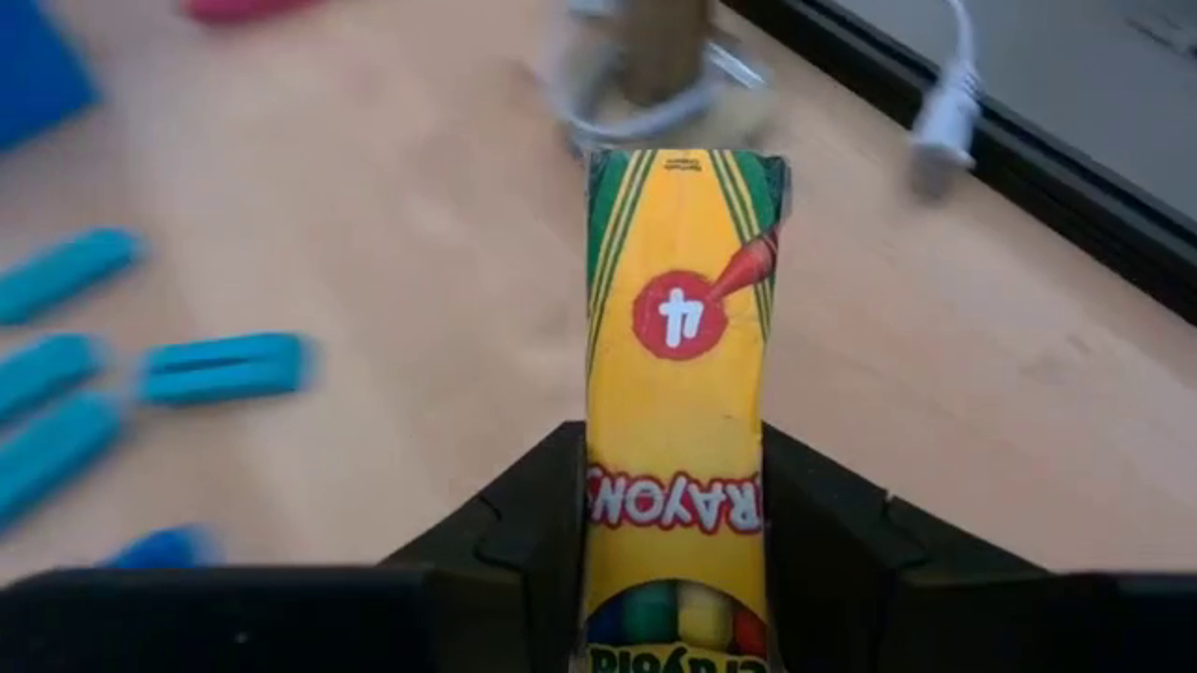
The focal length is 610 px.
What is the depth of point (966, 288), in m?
0.225
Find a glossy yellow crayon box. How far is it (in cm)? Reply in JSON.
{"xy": [687, 204], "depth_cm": 9.1}
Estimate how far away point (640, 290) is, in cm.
8.9
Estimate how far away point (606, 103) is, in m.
0.264
